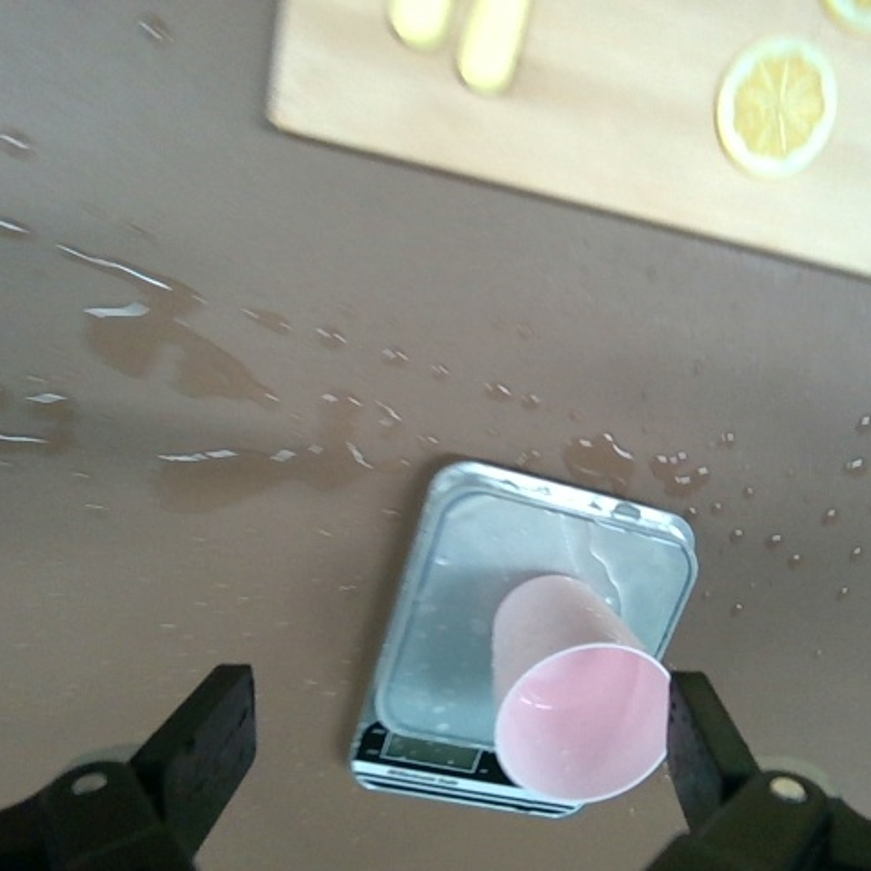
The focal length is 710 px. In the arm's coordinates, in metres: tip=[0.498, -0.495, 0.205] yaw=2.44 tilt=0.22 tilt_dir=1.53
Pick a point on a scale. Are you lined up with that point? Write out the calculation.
Scale: pixel (498, 527)
Spot straight below the gripper: (430, 458)
Error right in the image ~ 0.030 m
Error up in the image ~ -0.027 m
Image right, in the arm's axes = (cos(yaw), sin(yaw)) = (cos(2.44), sin(2.44)) = (-0.764, 0.645)
Image up, in the arm's axes = (-sin(yaw), cos(yaw)) = (-0.645, -0.764)
Move = error right * image right + error up * image up = 0.030 * (-0.764, 0.645) + (-0.027) * (-0.645, -0.764) = (-0.006, 0.040) m
New position = tip + move = (0.498, -0.495) + (-0.006, 0.040) = (0.492, -0.455) m
Distance to move = sqrt((-0.006)**2 + 0.040**2) = 0.040 m
Lined up (within 0.02 m)? 0.040 >= 0.02, so no
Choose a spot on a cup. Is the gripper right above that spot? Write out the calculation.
Cup: pixel (606, 752)
Spot straight below the gripper: (430, 458)
Error right in the image ~ 0.066 m
Error up in the image ~ -0.103 m
Image right, in the arm's axes = (cos(yaw), sin(yaw)) = (cos(2.44), sin(2.44)) = (-0.764, 0.645)
Image up, in the arm's axes = (-sin(yaw), cos(yaw)) = (-0.645, -0.764)
Move = error right * image right + error up * image up = 0.066 * (-0.764, 0.645) + (-0.103) * (-0.645, -0.764) = (0.016, 0.121) m
New position = tip + move = (0.498, -0.495) + (0.016, 0.121) = (0.514, -0.374) m
Distance to move = sqrt(0.016**2 + 0.121**2) = 0.122 m
Lined up (within 0.02 m)? 0.122 >= 0.02, so no
